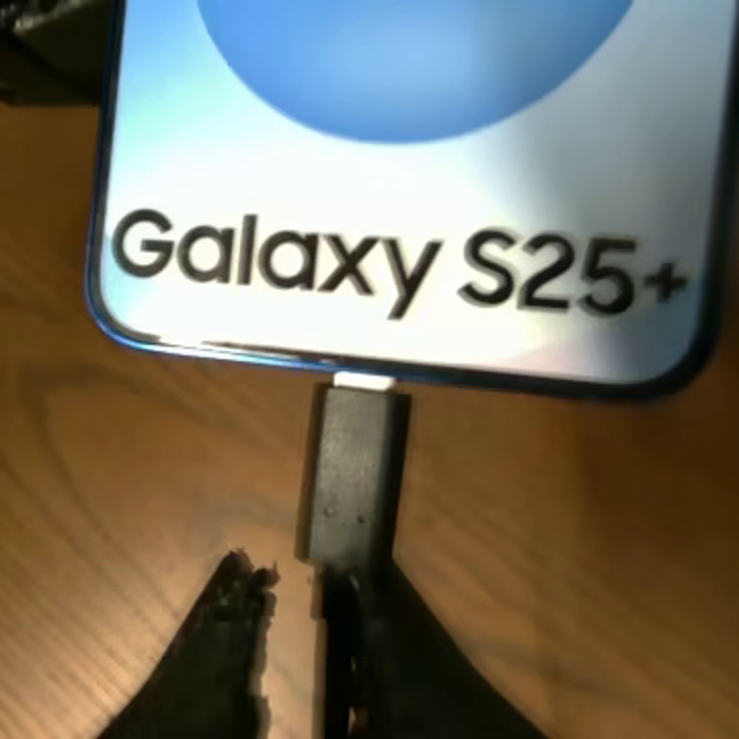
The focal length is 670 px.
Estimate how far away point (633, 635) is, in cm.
25.1
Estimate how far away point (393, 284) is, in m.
0.07
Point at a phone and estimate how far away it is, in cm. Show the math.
Pixel: (419, 177)
Edges: (102, 140), (731, 206)
Size in the image = √((731 − 102)² + (206 − 140)²) = 632 px
True size ≈ 6.8 cm
Depth = focal length × true size ÷ size in the image = 670 × 6.8 ÷ 632 = 7.2 cm
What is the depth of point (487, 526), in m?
0.27
